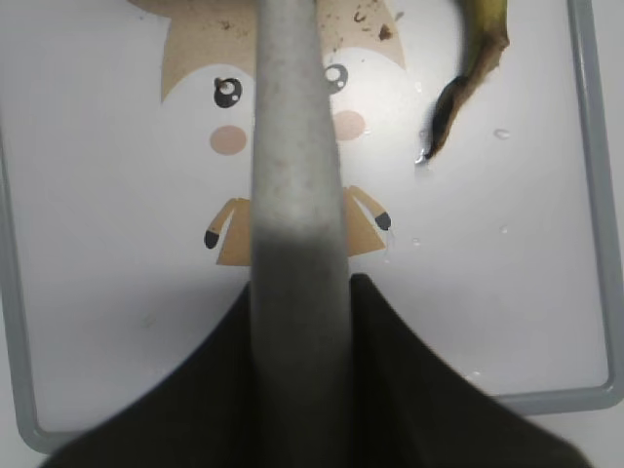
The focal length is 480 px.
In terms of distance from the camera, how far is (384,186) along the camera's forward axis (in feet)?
0.556

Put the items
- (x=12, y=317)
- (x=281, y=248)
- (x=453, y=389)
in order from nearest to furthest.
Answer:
1. (x=453, y=389)
2. (x=281, y=248)
3. (x=12, y=317)

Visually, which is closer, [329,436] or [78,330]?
[329,436]

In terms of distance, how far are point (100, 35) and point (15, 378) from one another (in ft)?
0.438

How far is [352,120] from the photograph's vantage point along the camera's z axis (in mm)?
170

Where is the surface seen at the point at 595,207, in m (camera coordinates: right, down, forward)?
(0.096, -0.003, 0.164)

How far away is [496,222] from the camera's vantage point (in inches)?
6.57

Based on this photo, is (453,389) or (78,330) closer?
(453,389)

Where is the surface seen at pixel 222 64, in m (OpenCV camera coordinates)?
(-0.033, -0.054, 0.173)

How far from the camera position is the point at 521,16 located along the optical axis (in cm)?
16.4

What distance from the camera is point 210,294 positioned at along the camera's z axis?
0.577ft

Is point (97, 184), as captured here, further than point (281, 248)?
Yes

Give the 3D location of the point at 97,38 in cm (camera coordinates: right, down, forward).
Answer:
(-8.0, -6.5, 17.7)

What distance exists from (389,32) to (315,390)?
0.419ft

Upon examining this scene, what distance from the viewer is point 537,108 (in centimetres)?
16.5

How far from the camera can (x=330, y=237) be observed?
92 mm

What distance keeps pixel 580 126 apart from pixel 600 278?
0.052 meters

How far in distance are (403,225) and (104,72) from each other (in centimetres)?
12.2

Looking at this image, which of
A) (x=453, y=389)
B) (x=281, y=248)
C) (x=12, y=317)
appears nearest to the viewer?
(x=453, y=389)

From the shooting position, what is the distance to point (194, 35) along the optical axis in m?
0.174

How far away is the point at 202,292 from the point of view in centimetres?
17.6

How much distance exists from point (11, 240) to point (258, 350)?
140mm

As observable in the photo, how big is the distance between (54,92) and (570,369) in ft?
0.689
